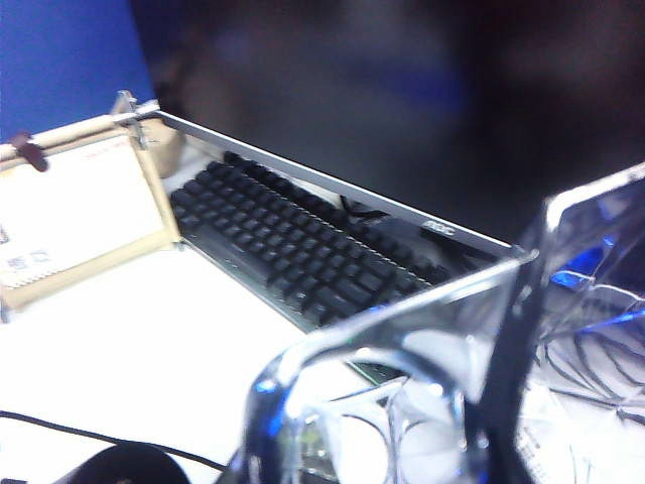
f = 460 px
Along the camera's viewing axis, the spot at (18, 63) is 56 centimeters out.
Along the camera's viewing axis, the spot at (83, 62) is 63 centimeters out.
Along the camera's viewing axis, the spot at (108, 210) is 48 centimeters out.
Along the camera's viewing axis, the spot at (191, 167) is 63 centimeters out.
